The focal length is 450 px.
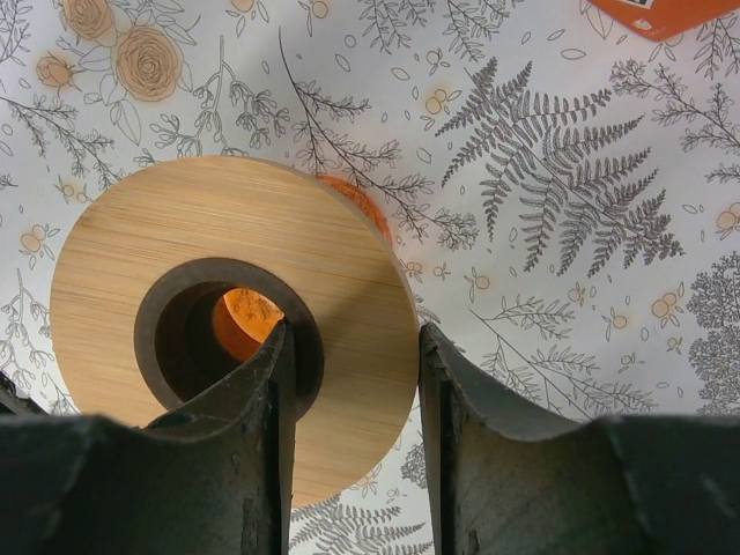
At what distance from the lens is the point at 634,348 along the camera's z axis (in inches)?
11.02

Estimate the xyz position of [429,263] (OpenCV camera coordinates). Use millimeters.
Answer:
(37, -10, 274)

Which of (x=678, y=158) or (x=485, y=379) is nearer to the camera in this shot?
(x=485, y=379)

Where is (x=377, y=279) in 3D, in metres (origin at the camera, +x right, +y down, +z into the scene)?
(0.003, 0.000, 0.131)

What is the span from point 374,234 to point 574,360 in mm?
212

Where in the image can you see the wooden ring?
(232, 221)

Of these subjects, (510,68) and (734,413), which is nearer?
(510,68)

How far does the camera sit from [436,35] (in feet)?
0.781

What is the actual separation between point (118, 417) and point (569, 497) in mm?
153

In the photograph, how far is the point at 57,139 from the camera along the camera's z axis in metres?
0.269

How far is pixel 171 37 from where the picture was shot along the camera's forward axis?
248 millimetres

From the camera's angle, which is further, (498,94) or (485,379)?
(498,94)

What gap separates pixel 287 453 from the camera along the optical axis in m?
0.098

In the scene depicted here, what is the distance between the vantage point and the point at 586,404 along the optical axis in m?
0.293

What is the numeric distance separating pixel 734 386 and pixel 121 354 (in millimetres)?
342

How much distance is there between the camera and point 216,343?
6.53 inches

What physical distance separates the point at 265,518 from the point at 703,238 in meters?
0.284

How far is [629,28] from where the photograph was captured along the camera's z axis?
22.7 cm
